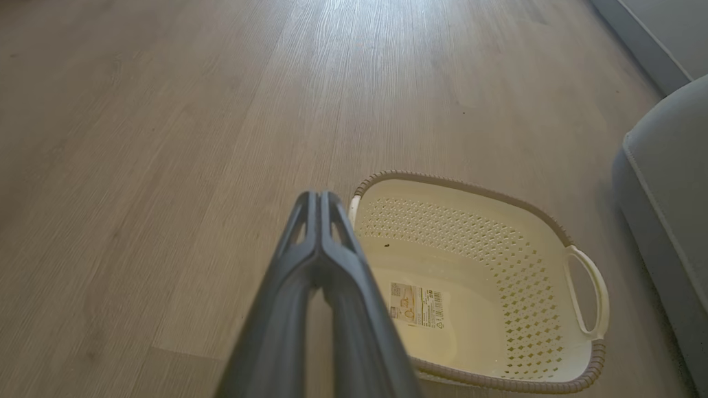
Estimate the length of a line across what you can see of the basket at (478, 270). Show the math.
Physical size ≈ 23.9 cm
Endpoints: (464, 384), (488, 190)
Size in pixels = √((488 - 464)² + (384 - 190)²) = 195 px
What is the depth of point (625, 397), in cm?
46.5
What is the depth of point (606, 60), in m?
1.129
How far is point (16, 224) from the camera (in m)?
0.484
